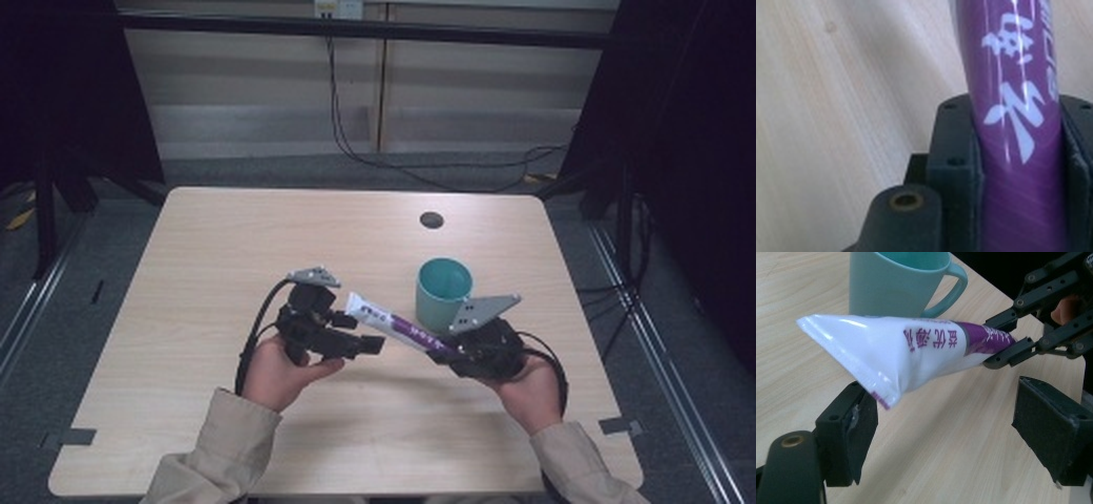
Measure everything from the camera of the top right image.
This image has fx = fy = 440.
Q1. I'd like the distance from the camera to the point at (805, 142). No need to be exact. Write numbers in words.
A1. nineteen centimetres

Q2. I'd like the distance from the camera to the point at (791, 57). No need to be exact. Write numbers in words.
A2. twenty centimetres

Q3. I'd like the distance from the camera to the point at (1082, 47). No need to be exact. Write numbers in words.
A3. twenty centimetres

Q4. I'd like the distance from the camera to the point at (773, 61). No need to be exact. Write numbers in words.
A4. twenty centimetres

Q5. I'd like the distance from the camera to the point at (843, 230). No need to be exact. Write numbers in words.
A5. seventeen centimetres

